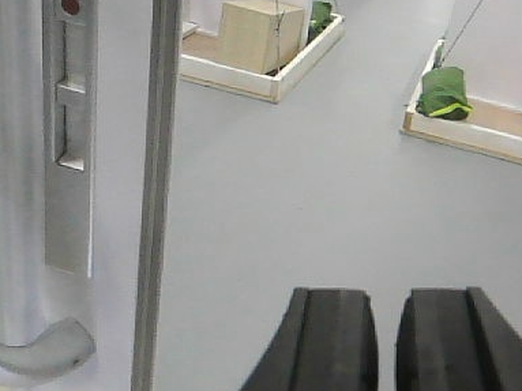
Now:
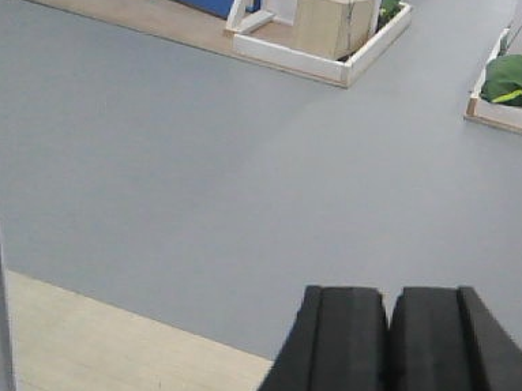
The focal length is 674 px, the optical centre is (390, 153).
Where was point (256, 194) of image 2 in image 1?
[178, 222]
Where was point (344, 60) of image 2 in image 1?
[273, 74]
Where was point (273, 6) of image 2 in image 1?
[195, 17]
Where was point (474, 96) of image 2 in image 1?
[410, 109]
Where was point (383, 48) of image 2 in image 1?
[315, 60]
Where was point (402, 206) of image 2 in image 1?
[338, 230]
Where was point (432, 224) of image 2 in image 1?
[370, 248]
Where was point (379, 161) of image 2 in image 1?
[312, 182]
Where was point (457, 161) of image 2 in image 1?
[394, 179]
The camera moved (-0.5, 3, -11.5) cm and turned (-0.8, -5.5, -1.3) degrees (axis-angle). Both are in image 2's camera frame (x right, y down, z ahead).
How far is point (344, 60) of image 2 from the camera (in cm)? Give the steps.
Match in image 1: (273, 74)
Lens distortion: small
With the camera's turn undone = (273, 74) rotated by (0.8, 5.5, 1.3) degrees = (341, 64)
Shift in y = 64 − 60 = 4 px, too small to triangulate
Estimated depth ≈ 292.4 cm
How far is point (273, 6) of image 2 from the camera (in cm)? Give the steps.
Match in image 1: (195, 17)
Lens distortion: small
With the camera's turn undone = (195, 17) rotated by (0.8, 5.5, 1.3) degrees = (266, 7)
Shift in x = 266 − 273 = -7 px, too small to triangulate
Estimated depth ≈ 330.8 cm
